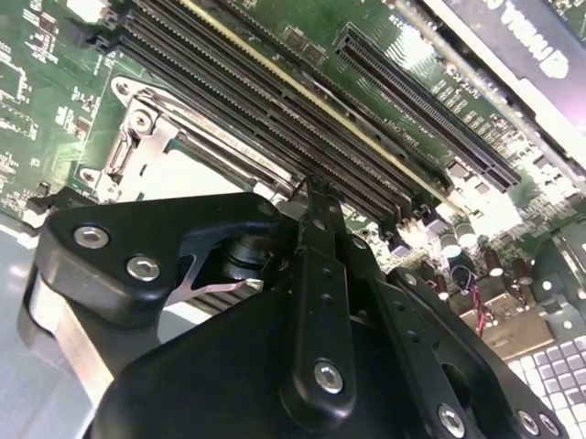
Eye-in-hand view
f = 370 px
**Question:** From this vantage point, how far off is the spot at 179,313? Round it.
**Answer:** Seen from the camera, the spot at 179,313 lies at a depth of 24 centimetres.

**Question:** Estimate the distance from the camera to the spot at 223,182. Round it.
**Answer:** The spot at 223,182 has a depth from the camera of 16 centimetres.

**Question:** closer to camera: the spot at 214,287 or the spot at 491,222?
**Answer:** Between the spot at 214,287 and the spot at 491,222, the one more in the foreground is the spot at 214,287.

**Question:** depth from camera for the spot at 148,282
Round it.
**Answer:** The spot at 148,282 sits 7 centimetres from the camera.

